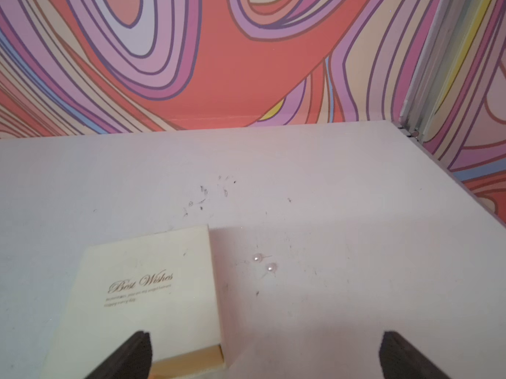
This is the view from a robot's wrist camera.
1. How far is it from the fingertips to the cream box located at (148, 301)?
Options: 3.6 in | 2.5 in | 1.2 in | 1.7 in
3.6 in
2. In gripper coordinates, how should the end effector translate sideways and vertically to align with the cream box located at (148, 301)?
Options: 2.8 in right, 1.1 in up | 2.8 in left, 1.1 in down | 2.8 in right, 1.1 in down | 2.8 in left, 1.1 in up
2.8 in left, 1.1 in down
